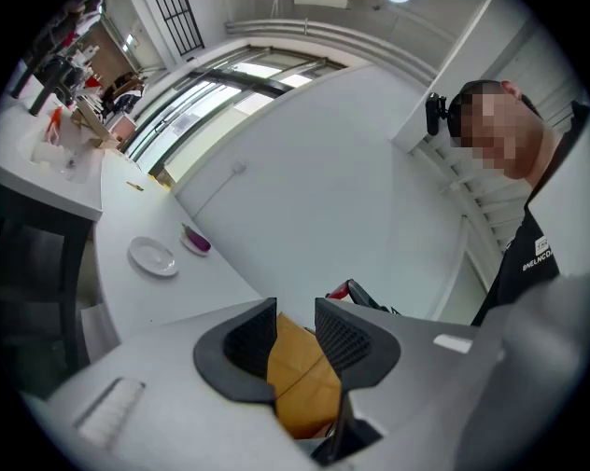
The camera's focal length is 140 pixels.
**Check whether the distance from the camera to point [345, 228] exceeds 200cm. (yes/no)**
No

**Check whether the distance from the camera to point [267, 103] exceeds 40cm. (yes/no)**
Yes

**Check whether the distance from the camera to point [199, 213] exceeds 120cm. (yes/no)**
No

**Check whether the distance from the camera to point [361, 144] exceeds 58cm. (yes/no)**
Yes

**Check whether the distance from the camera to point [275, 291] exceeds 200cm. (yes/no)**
No

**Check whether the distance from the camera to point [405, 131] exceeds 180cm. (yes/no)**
No

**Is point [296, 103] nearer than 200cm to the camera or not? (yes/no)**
Yes

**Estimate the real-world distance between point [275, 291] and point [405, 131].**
165.3cm

